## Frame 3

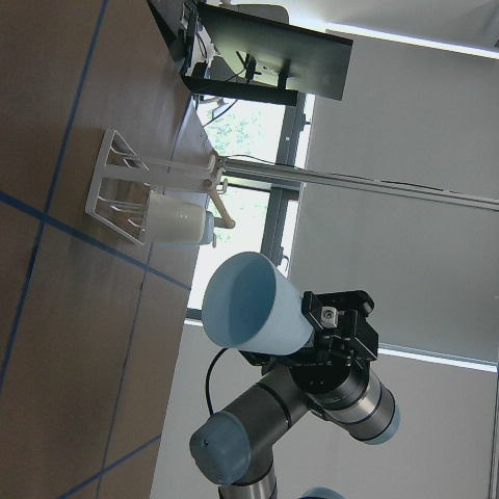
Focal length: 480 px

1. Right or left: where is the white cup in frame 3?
Left.
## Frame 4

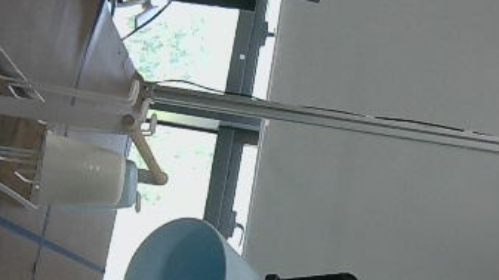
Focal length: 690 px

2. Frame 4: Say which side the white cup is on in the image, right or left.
Left.
